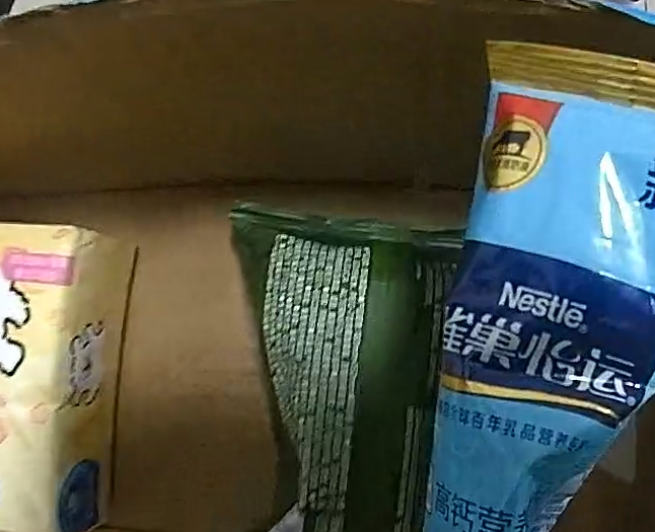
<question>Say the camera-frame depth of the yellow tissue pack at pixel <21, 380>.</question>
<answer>about 160 millimeters</answer>
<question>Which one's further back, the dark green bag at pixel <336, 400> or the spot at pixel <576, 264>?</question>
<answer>the dark green bag at pixel <336, 400></answer>
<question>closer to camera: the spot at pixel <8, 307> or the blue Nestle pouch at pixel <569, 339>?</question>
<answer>the blue Nestle pouch at pixel <569, 339></answer>
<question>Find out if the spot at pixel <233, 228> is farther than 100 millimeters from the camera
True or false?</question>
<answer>true</answer>
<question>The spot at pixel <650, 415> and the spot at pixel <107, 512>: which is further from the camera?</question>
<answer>the spot at pixel <107, 512></answer>
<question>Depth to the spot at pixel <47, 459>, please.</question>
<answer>about 160 millimeters</answer>
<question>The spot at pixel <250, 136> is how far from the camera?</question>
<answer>about 161 millimeters</answer>
